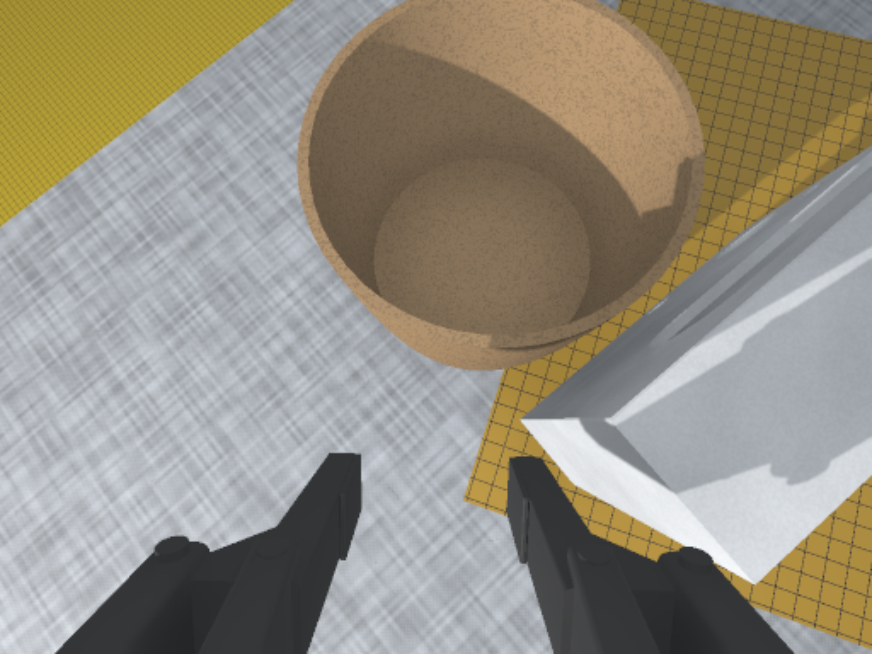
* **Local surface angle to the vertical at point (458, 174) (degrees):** 90 deg
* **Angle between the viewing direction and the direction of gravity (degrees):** 12 deg
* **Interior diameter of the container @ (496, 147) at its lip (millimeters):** 127 millimeters
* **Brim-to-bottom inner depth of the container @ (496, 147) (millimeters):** 105 millimeters
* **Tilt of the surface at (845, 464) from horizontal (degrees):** 0 deg
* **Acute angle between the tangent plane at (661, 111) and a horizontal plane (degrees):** 90 deg
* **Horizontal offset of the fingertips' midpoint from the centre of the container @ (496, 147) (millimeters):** 106 millimeters
